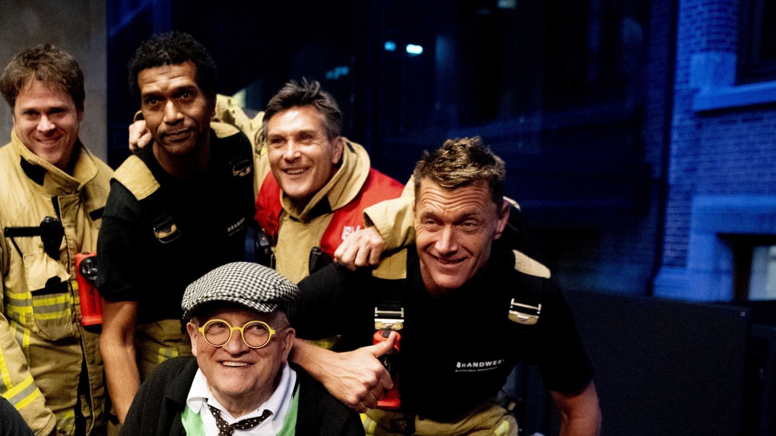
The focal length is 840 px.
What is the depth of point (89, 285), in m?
3.375
